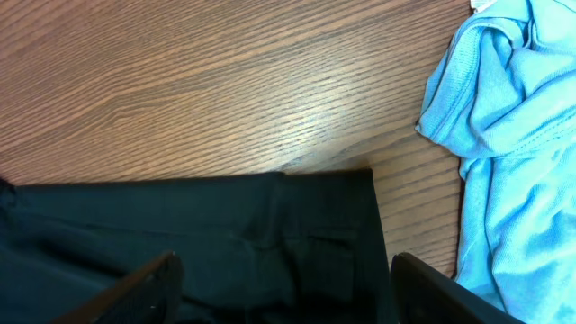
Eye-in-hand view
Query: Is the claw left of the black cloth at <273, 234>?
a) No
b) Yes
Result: a
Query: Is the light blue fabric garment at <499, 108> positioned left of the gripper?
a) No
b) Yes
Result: a
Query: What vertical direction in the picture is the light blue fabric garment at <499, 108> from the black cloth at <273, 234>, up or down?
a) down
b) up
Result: b
